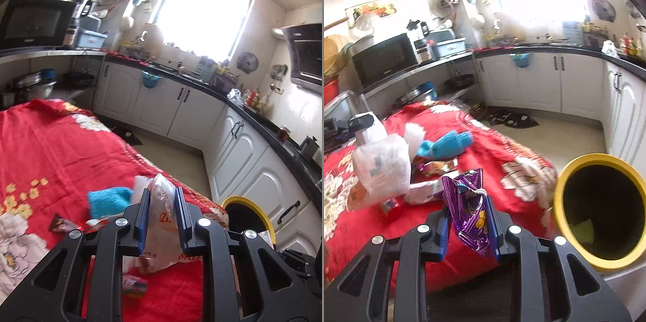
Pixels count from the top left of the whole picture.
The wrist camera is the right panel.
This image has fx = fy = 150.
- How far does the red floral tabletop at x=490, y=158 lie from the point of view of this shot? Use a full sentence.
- In camera coordinates, the red floral tabletop at x=490, y=158 has a depth of 0.296m.
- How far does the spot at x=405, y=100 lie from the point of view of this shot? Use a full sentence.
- In camera coordinates, the spot at x=405, y=100 has a depth of 1.020m.
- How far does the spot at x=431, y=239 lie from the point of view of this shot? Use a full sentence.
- In camera coordinates, the spot at x=431, y=239 has a depth of 0.069m.
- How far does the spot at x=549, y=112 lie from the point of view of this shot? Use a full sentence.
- In camera coordinates, the spot at x=549, y=112 has a depth of 1.384m.
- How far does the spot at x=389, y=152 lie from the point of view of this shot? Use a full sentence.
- In camera coordinates, the spot at x=389, y=152 has a depth of 0.086m.
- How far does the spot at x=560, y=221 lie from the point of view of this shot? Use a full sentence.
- In camera coordinates, the spot at x=560, y=221 has a depth of 0.221m.
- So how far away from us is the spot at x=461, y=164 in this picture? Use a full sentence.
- From where the picture was taken, the spot at x=461, y=164 is about 0.289m away.
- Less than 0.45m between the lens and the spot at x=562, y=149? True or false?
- false
